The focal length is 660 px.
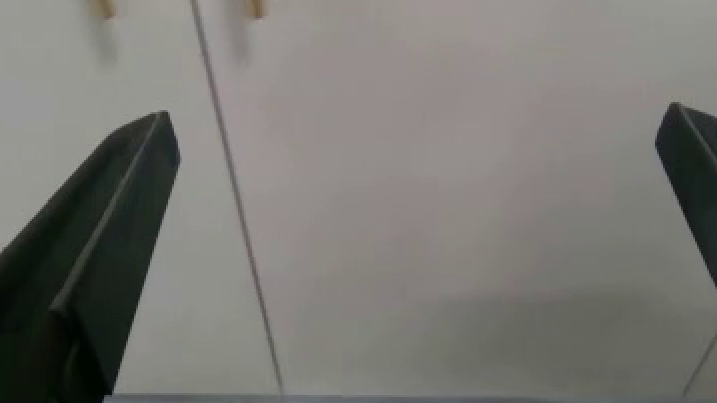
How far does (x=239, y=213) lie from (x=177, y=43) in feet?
0.48

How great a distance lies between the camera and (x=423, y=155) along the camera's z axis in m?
0.42

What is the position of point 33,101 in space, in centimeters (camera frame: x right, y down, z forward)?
(-19.5, -6.1, 39.0)

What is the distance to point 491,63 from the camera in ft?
1.20

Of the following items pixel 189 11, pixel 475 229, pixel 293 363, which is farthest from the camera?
pixel 293 363

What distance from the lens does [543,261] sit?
51.3 centimetres

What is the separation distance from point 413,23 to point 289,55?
0.07m

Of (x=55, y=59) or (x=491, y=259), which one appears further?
(x=491, y=259)

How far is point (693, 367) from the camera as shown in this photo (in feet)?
2.15

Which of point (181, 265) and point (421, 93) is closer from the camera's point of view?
point (421, 93)

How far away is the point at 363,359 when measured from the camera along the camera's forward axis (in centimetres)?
64.0

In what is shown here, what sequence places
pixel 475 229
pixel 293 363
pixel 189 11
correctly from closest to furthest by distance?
pixel 189 11, pixel 475 229, pixel 293 363

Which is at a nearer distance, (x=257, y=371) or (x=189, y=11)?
(x=189, y=11)

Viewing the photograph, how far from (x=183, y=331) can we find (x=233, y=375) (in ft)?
0.30

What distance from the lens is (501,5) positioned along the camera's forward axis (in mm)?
338

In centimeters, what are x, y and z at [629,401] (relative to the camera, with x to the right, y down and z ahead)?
(32.5, 23.9, 79.1)

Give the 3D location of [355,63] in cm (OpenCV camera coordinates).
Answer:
(-0.2, -7.9, 36.8)

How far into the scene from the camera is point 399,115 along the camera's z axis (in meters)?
0.40

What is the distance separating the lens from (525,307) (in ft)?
1.85

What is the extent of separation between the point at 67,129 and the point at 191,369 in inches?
12.66

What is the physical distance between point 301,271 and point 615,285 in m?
0.26

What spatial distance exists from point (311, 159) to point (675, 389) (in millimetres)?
505

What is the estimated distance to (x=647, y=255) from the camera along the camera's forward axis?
507mm
